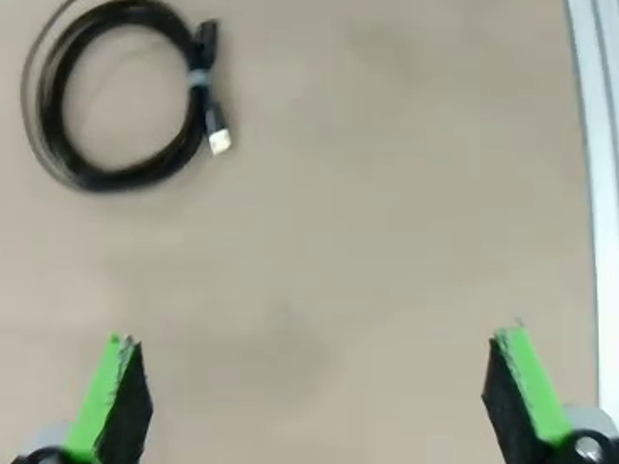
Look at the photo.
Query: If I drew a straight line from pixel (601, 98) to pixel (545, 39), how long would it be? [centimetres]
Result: 17.0 centimetres
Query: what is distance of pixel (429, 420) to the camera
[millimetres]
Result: 376 millimetres
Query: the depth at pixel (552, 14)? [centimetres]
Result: 39.1 centimetres
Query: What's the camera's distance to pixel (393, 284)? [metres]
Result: 0.390 metres
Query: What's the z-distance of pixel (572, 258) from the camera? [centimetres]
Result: 37.2 centimetres
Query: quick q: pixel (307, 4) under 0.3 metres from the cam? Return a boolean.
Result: false
